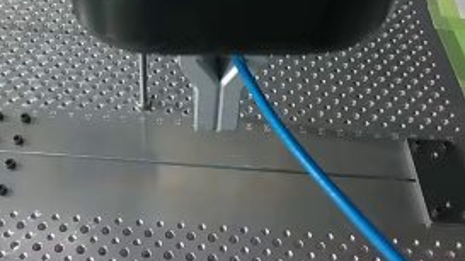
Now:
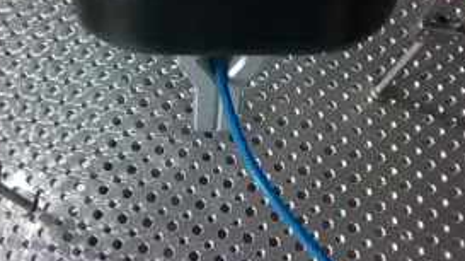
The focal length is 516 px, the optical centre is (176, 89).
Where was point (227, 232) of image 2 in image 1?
out of view
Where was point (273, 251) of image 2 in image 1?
out of view
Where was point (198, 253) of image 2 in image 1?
out of view
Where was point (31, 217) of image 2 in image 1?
out of view
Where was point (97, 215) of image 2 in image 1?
out of view
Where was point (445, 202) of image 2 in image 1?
out of view
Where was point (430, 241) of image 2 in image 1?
out of view
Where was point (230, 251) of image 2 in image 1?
out of view
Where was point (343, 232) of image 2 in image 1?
out of view
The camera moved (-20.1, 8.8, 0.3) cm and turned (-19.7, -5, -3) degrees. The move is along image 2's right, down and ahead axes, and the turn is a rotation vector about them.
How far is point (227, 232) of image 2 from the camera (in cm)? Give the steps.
Same point in image 1: out of view, so can't triangulate
Depth: about 40.3 cm
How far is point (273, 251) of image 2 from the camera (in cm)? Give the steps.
Same point in image 1: out of view, so can't triangulate
Depth: about 39.7 cm
